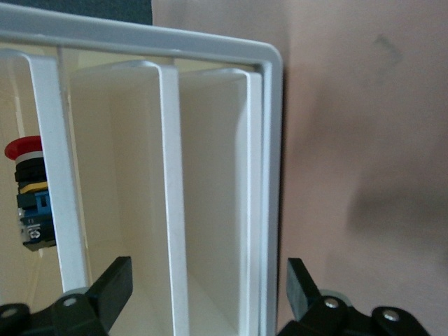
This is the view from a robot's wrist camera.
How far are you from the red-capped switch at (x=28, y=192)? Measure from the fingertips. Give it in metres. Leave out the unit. 0.132
